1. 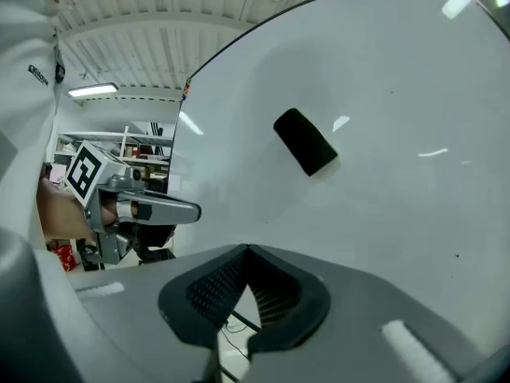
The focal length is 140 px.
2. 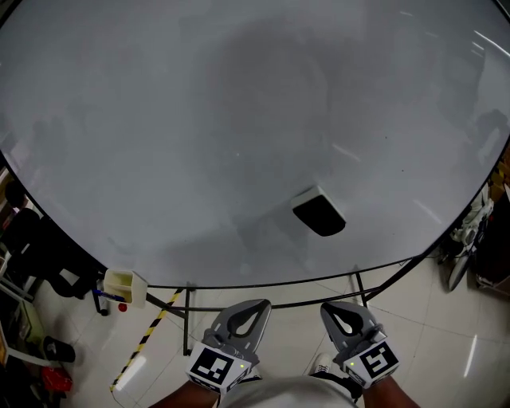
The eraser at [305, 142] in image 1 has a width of 5.8 centimetres.
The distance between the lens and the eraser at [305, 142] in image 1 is 21.8 centimetres.
